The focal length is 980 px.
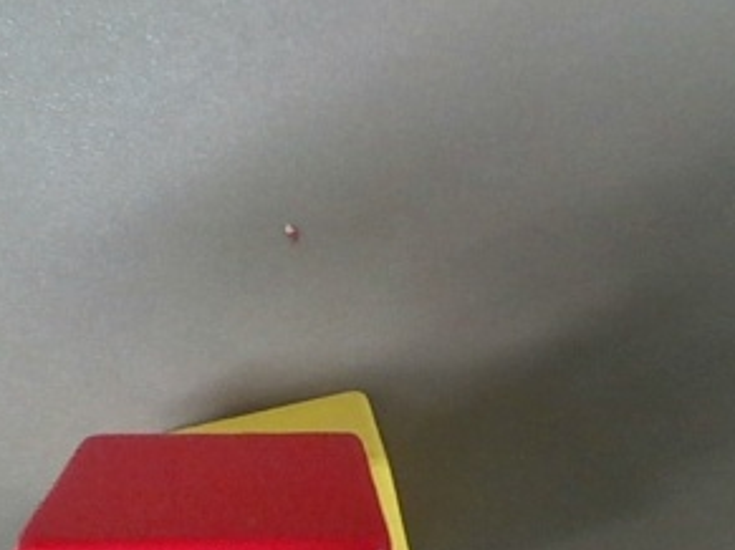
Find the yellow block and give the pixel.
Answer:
(319, 422)

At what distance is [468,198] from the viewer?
0.216m

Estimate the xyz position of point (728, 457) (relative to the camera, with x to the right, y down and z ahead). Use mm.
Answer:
(81, 41, 230)

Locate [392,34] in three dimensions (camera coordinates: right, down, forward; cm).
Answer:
(0.5, -5.1, 20.9)

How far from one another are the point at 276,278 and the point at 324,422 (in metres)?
0.033

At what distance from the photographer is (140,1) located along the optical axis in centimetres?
20.3

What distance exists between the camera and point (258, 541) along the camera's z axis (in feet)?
0.414

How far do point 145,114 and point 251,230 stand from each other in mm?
34

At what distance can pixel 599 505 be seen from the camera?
22.9 centimetres

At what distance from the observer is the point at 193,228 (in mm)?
211

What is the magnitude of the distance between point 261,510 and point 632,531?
0.406ft

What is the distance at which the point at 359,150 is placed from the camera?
21.2 cm

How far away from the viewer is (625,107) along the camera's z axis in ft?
0.708

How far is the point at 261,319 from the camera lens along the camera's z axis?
216mm

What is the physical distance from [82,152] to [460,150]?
0.082m
